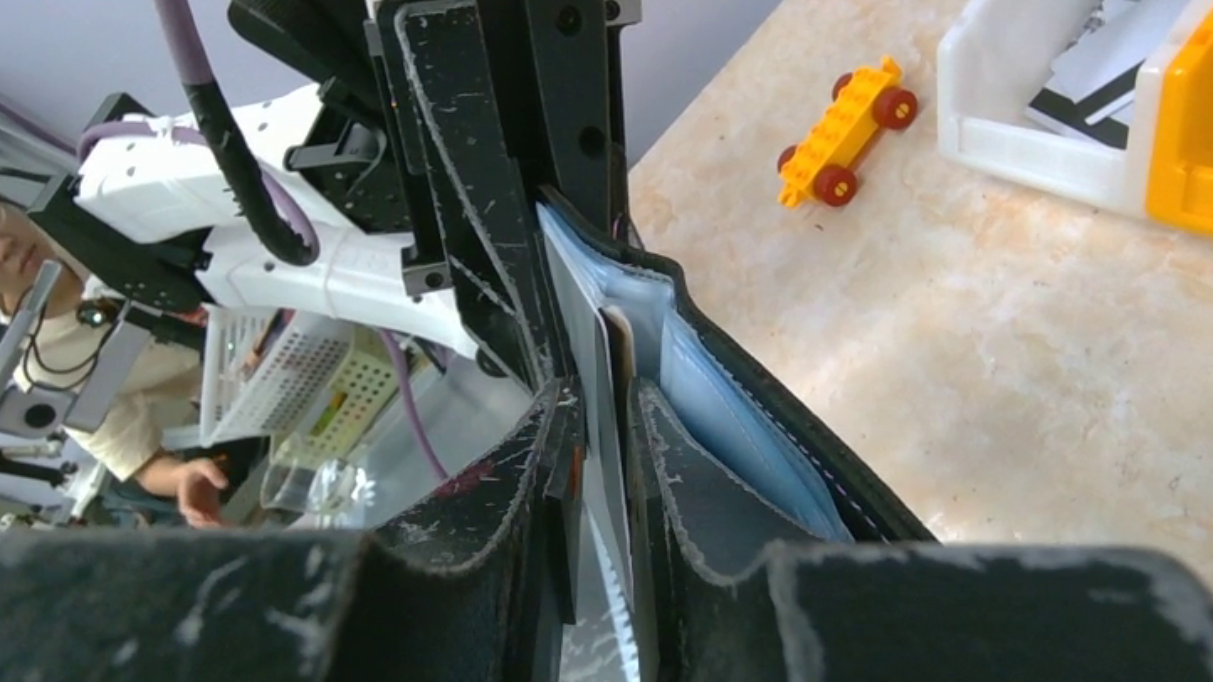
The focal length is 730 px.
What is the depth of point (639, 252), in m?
0.15
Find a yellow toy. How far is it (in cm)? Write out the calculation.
Pixel: (872, 106)
Edges: (791, 207), (900, 68)
Size in the image = √((900 - 791)² + (207 - 68)²) = 177 px
Physical size ≈ 11.5 cm
Distance = focal length × physical size / size in the image = 730 × 11.5 / 177 = 47.4 cm
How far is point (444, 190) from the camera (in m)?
0.22
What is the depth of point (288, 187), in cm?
35.7
